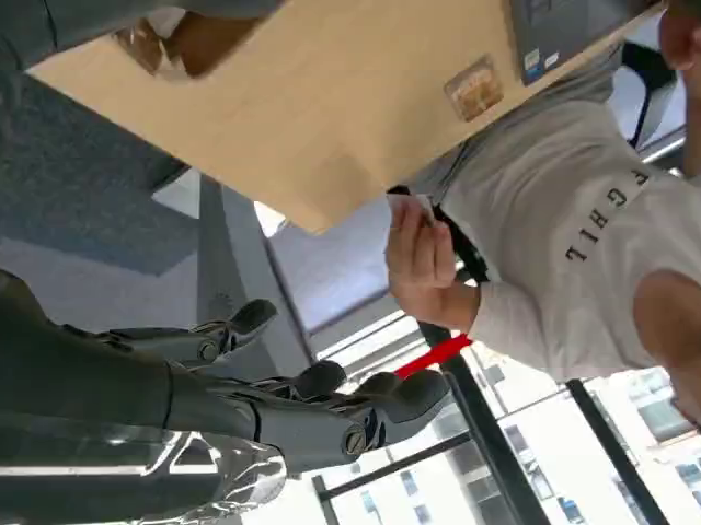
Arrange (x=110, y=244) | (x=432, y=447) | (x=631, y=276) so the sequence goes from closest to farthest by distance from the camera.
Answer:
(x=631, y=276) < (x=110, y=244) < (x=432, y=447)

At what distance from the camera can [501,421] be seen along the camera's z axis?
338.0cm

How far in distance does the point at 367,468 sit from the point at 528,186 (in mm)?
3344

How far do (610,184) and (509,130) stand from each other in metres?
0.194

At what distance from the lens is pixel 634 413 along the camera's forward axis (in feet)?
9.991

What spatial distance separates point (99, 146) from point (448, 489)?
3.227 m

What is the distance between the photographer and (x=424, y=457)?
11.593 ft

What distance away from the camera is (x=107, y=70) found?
1.140 feet

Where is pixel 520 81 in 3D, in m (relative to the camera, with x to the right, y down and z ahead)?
(0.205, -0.219, 0.587)

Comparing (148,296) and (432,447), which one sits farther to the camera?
(432,447)

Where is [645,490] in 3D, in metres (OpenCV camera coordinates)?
(1.733, 1.348, 2.872)

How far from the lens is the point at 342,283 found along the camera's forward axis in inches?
119.85

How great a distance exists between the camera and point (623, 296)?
2.596 feet

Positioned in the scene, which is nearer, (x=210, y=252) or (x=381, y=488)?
(x=210, y=252)

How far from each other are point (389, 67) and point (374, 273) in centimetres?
265.3

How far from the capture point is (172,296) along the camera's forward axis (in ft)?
7.543

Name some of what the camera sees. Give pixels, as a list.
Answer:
- small white card [423, 201]

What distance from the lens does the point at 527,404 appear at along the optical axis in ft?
10.917
